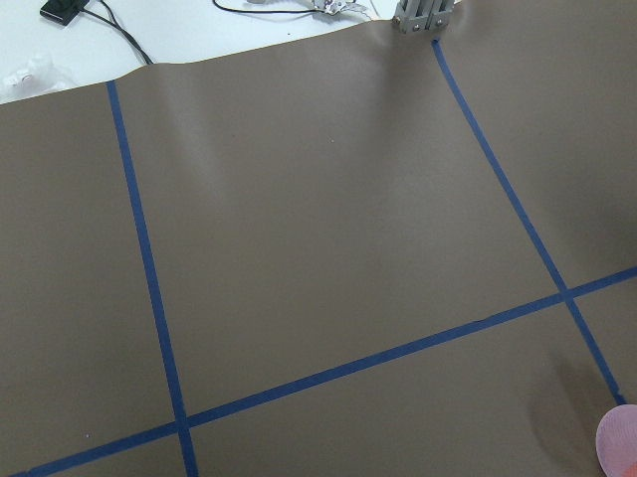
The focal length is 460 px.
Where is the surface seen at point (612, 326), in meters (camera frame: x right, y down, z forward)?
(0.302, 0.088, 0.472)

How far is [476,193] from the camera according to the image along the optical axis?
1.705 ft

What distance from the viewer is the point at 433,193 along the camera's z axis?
51.7 centimetres

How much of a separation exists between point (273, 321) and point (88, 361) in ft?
0.58

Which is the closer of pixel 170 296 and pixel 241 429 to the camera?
pixel 241 429

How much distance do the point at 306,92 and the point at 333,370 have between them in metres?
0.33

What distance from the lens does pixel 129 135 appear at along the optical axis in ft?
1.72

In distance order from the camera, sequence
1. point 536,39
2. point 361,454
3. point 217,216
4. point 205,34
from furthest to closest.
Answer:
point 205,34 → point 536,39 → point 217,216 → point 361,454

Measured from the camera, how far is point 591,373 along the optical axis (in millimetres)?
454

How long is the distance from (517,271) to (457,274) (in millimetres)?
65

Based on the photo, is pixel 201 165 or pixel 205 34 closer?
pixel 201 165

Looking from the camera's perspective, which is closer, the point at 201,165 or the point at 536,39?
the point at 201,165

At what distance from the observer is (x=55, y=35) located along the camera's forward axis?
0.70 meters

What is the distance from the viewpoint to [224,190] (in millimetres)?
505

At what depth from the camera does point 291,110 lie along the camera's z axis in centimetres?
54.6

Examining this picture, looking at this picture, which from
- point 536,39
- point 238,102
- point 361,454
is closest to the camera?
point 361,454

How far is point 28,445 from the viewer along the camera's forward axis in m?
0.41

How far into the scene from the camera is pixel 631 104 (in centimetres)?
57.6

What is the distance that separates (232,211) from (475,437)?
12.90 inches

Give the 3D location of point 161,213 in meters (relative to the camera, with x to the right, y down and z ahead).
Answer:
(-0.167, -0.029, 0.492)

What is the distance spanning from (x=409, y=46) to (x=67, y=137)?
426 mm

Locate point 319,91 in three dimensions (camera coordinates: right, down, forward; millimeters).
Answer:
(2, -180, 558)

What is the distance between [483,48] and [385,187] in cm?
24.7
